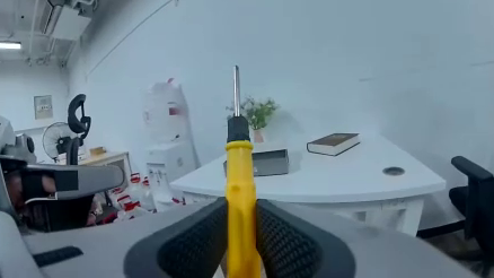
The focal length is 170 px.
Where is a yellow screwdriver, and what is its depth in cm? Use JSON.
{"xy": [240, 202], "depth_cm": 10.3}
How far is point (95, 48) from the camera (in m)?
2.338
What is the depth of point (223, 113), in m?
1.243
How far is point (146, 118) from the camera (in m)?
1.213
